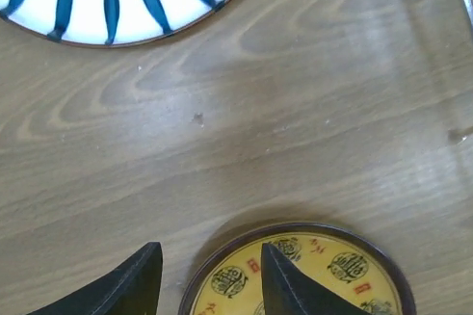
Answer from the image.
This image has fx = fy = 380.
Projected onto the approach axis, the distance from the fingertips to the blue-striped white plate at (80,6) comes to 12.3 centimeters.
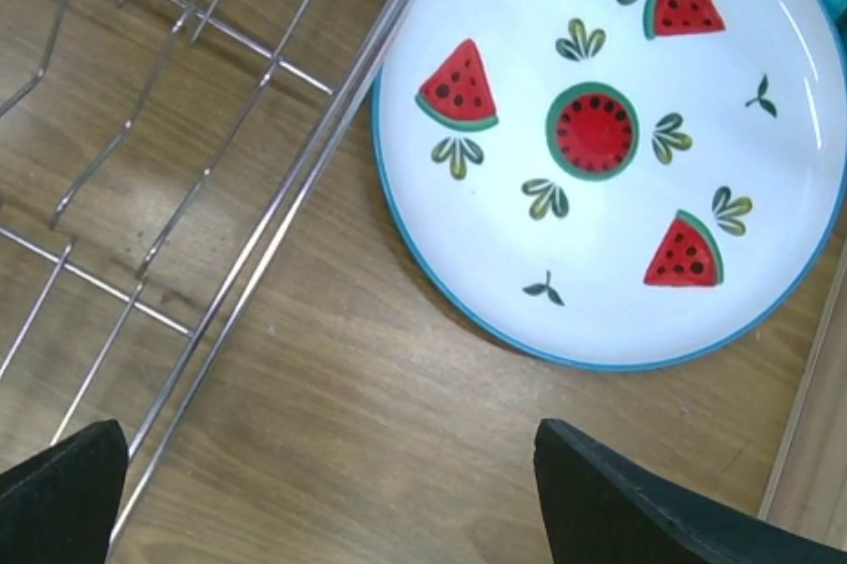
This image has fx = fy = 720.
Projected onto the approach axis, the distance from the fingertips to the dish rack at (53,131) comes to 17.4 centimeters.
